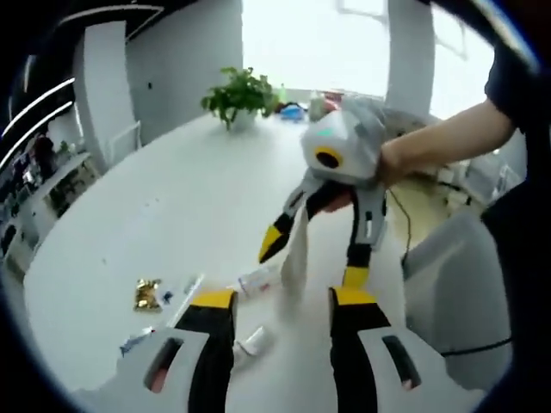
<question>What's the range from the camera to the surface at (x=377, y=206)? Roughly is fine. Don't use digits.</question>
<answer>six inches</answer>
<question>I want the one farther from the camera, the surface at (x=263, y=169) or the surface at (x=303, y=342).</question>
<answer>the surface at (x=263, y=169)</answer>
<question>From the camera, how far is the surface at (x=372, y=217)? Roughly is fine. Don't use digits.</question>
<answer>six inches</answer>
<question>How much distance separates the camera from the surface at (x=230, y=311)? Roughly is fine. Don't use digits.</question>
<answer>three inches</answer>
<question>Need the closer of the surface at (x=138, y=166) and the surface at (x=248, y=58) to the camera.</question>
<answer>the surface at (x=138, y=166)</answer>
